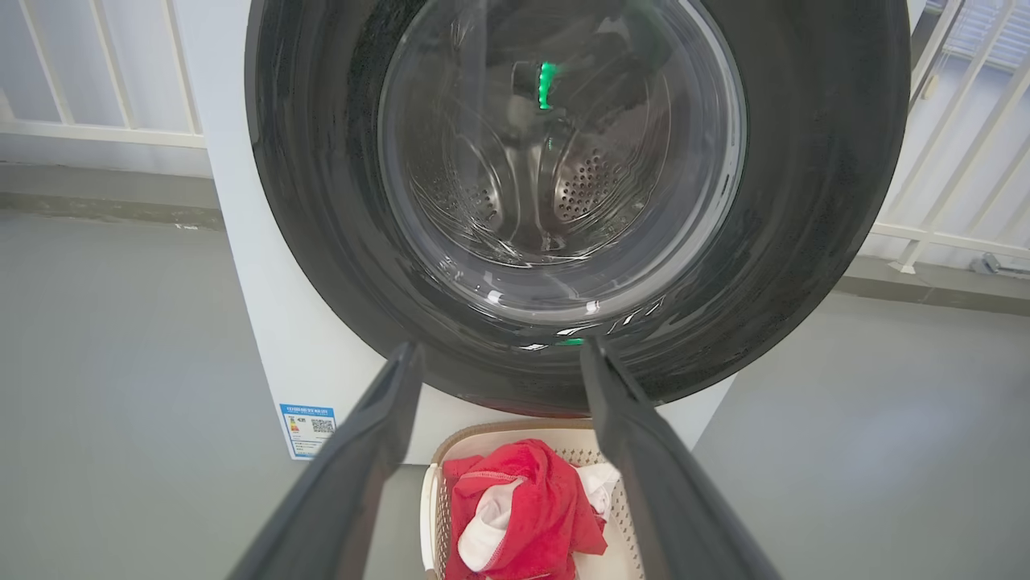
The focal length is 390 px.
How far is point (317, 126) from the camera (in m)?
0.300
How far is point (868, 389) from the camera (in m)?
0.838
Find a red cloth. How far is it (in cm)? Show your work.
Position in the image: (552, 526)
Opposite edges: (450, 511), (592, 509)
Size in pixels = √((592 − 450)² + (511 − 509)²) = 142 px
Physical size ≈ 15.1 cm
Depth = focal length × physical size / size in pixels = 390 × 15.1 / 142 = 41.5 cm
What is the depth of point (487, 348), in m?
0.405
